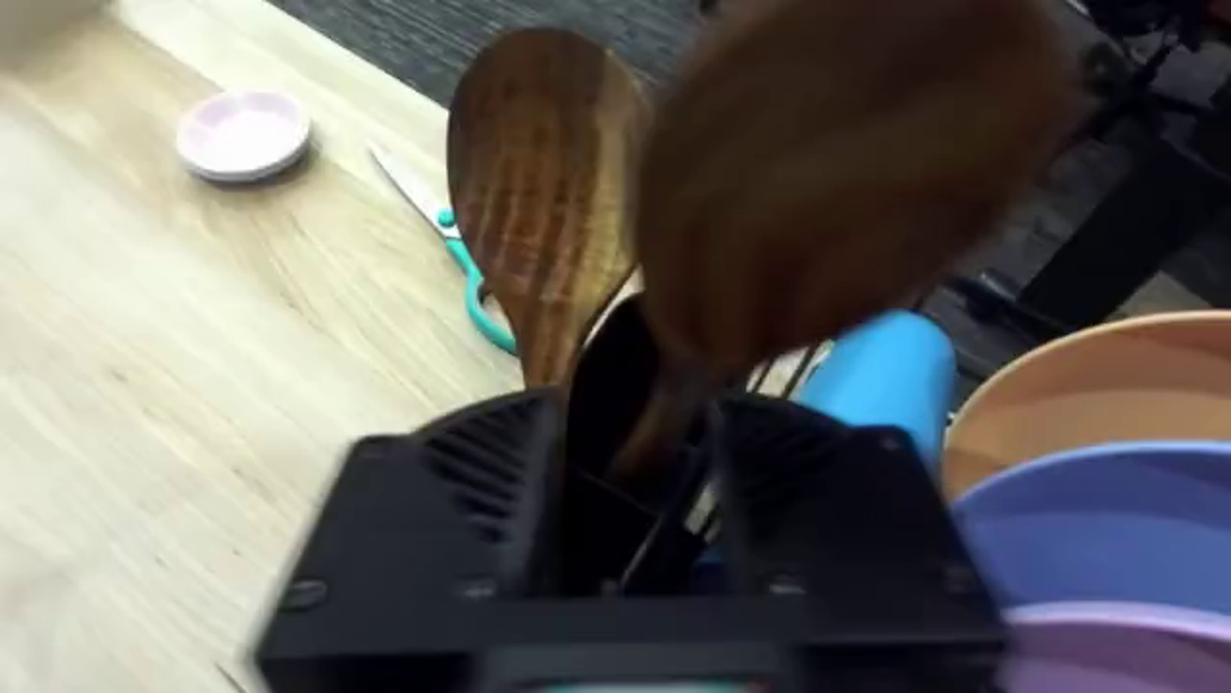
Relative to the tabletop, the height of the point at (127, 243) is 0.000 m.
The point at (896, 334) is 0.078 m above the tabletop.
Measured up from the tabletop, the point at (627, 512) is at 0.113 m.
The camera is 0.332 m above the tabletop.
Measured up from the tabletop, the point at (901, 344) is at 0.080 m.
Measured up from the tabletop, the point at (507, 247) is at 0.173 m.
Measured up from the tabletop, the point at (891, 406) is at 0.090 m.
